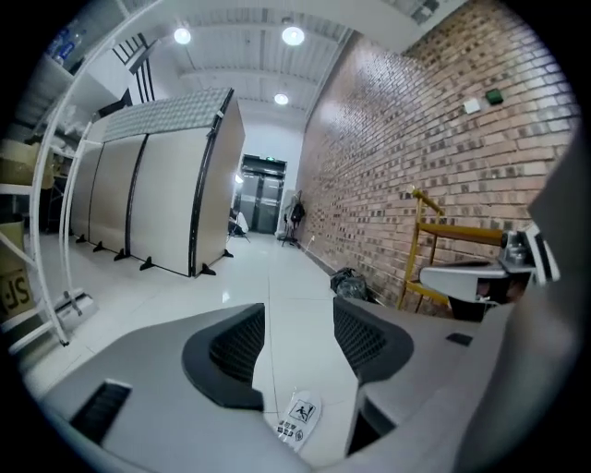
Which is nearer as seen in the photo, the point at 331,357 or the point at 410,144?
the point at 331,357

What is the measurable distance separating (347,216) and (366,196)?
0.35 meters

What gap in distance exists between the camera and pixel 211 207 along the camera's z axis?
3.940 feet

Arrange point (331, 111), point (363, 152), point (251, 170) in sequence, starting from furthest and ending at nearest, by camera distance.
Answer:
point (251, 170) > point (331, 111) > point (363, 152)

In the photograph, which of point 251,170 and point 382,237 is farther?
point 251,170

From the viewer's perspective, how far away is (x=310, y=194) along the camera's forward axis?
315.8 centimetres

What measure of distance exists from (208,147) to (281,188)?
469.0cm

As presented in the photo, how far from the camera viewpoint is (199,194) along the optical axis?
0.96 m

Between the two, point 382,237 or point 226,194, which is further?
point 226,194

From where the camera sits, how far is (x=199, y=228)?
1.03 metres

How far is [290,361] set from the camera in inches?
18.51

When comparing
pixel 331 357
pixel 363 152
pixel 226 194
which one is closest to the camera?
pixel 331 357

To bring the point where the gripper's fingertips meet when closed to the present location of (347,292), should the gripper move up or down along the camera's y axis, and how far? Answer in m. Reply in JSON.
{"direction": "down", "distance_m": 0.398}

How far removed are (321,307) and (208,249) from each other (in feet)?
3.83

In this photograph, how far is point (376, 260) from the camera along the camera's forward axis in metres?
1.02

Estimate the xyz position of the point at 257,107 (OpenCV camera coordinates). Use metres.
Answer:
(-1.701, -5.404, 4.672)

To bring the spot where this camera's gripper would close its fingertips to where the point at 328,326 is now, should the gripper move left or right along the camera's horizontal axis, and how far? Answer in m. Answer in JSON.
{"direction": "right", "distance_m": 0.185}

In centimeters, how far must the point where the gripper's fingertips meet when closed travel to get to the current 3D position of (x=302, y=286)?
127.5

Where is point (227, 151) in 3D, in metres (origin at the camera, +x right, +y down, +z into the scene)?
(-0.731, -0.857, 1.265)

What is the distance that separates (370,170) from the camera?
1210 mm

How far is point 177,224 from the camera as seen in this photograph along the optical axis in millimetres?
937

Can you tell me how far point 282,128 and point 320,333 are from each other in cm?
663.7

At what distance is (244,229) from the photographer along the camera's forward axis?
363.5 centimetres

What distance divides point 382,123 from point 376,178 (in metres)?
0.59

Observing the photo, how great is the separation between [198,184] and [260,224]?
459.7cm

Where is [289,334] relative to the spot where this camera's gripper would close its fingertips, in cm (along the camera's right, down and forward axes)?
(-4.6, 49.1, 53.2)

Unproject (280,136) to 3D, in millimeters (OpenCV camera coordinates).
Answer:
(-679, -4008, 5076)
